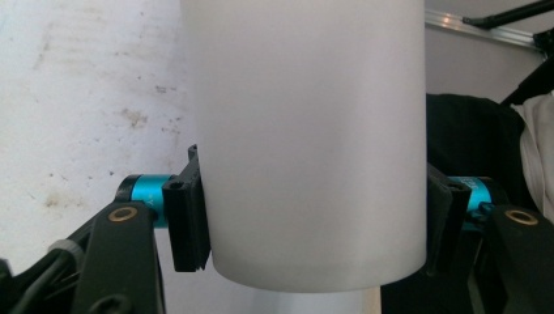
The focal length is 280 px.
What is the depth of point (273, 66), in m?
0.064
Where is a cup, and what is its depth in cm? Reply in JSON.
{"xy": [307, 143], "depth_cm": 6.6}
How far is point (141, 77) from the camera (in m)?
0.225
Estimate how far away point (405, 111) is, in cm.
7.0
